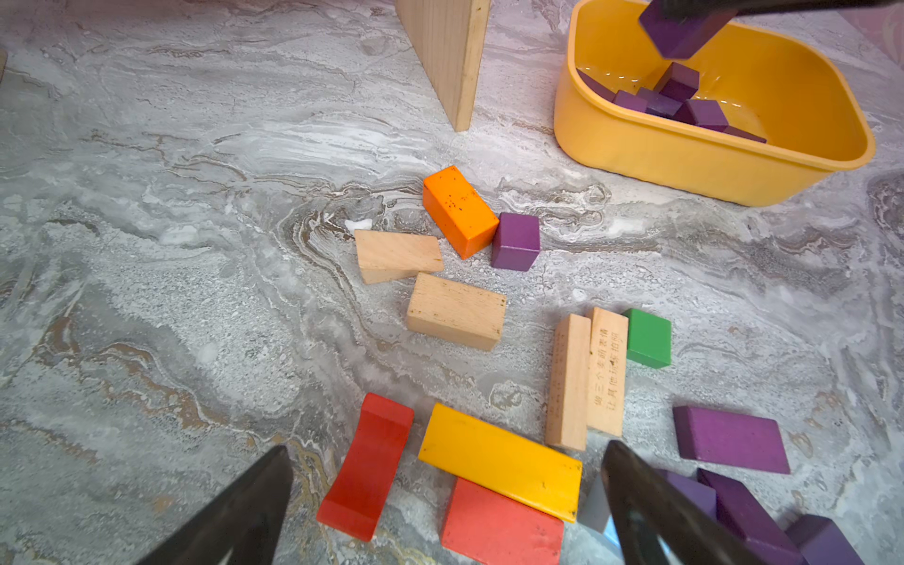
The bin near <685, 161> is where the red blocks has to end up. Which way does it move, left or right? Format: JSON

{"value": "right"}

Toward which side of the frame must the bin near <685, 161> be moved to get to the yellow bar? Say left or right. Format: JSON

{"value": "left"}

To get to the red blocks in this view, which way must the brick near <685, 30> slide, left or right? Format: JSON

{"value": "left"}

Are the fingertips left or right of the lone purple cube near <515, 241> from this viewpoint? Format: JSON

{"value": "left"}

